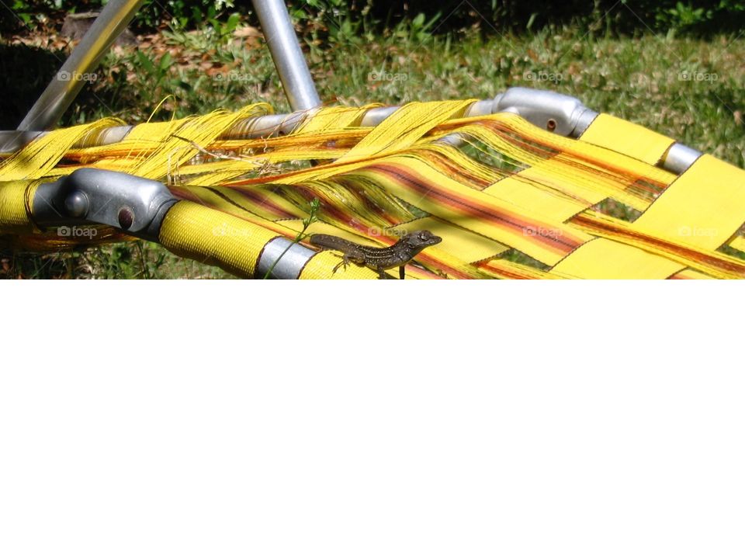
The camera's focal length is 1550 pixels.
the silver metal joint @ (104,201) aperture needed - 0.03 m
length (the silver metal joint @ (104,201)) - 0.08 m
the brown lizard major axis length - 0.07 m
